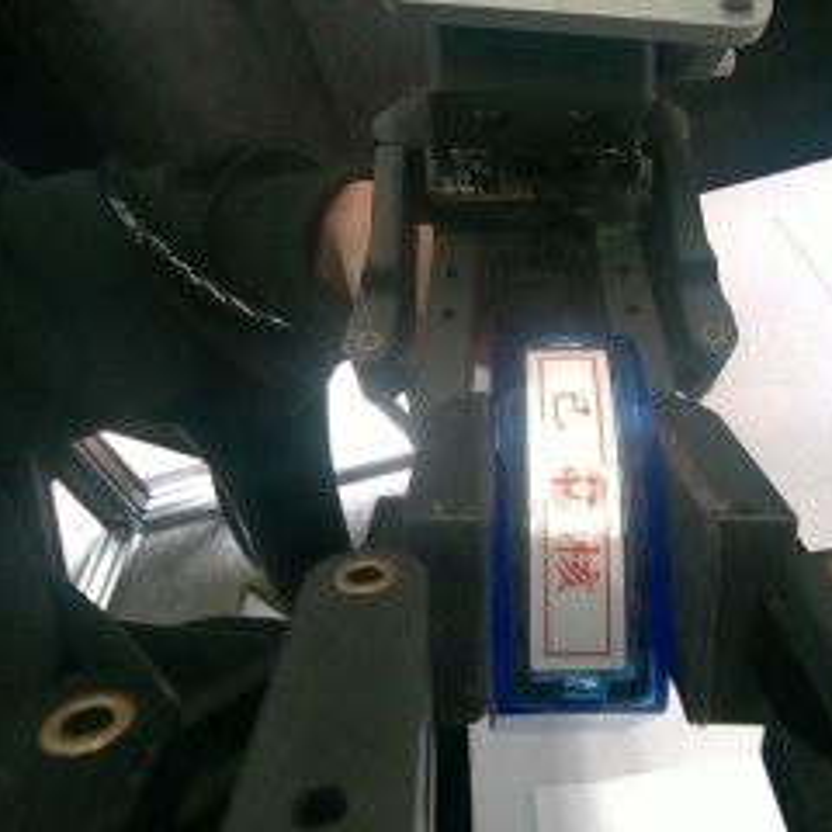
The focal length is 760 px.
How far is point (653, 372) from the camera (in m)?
0.152
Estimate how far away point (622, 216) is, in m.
0.166
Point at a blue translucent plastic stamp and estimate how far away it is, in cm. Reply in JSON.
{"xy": [577, 511], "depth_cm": 8.8}
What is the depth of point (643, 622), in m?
0.087
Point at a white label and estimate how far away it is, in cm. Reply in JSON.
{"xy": [577, 559], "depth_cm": 8.7}
